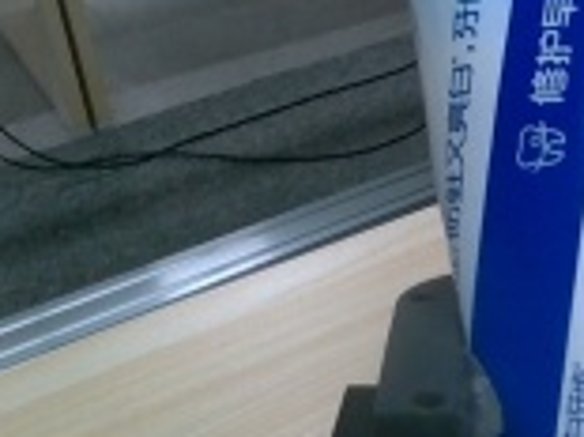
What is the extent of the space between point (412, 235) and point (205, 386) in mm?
122

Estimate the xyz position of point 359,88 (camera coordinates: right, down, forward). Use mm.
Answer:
(144, -264, 1707)

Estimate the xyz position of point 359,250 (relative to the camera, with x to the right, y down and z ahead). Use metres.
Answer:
(0.032, 0.015, 0.380)

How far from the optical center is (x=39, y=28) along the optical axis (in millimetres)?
1541

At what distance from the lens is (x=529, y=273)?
8.1 cm

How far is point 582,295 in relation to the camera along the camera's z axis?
79mm

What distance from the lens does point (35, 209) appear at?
1445 mm

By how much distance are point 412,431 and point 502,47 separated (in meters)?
0.039

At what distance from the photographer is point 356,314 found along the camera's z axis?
352 mm

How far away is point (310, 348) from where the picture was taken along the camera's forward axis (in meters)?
0.339

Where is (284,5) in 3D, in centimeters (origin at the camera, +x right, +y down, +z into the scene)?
(-0.6, -47.4, 192.0)

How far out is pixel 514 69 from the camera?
81 millimetres

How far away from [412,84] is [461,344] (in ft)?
5.488

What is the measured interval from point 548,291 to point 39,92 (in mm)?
1688

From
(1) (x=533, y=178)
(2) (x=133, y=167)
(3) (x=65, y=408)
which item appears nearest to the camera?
(1) (x=533, y=178)

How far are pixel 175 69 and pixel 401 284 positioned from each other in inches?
56.66

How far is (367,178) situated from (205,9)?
639mm

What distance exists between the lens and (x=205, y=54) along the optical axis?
5.838 feet

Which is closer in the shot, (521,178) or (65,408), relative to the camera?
(521,178)

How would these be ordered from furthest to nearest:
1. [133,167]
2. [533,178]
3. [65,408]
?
[133,167] → [65,408] → [533,178]

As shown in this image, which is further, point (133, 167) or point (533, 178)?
point (133, 167)

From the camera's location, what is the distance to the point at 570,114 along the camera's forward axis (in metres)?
0.079
